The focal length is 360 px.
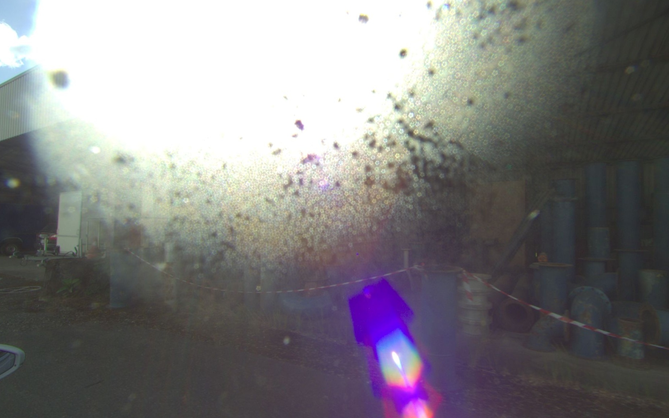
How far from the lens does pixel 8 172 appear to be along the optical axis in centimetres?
2381

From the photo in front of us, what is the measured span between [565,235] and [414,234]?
8724 mm

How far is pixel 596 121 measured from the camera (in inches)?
434

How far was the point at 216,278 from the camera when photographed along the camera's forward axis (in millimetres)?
8293

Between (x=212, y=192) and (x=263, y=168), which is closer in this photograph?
(x=212, y=192)

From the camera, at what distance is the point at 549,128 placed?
39.1 ft

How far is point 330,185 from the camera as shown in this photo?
21.9 meters

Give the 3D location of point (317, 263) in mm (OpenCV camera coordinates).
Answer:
(-314, 977, 6607)

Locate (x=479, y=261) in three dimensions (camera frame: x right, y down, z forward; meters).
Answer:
(4.31, 1.51, 10.50)

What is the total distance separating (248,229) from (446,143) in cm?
879

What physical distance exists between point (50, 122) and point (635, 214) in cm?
1327

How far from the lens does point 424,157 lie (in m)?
15.8

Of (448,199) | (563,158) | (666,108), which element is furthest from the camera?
(448,199)

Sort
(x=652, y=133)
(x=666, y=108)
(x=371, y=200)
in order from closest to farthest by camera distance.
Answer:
(x=666, y=108) → (x=652, y=133) → (x=371, y=200)

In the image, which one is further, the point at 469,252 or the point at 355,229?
the point at 355,229

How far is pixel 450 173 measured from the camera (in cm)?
1798

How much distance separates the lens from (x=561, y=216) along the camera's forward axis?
5.69 meters

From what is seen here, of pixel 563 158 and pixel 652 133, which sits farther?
pixel 563 158

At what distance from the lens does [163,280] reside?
679cm

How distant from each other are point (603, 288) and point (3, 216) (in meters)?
21.3

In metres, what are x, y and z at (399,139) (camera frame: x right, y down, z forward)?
(2.49, -2.55, 13.53)

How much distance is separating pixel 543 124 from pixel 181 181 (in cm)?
1149

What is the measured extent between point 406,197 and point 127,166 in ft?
46.3
